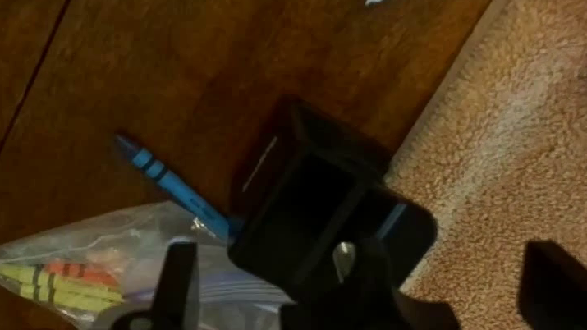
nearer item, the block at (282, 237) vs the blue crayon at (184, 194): The block.
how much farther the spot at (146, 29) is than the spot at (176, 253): 3.3 inches.
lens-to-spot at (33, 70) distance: 9.0 inches.
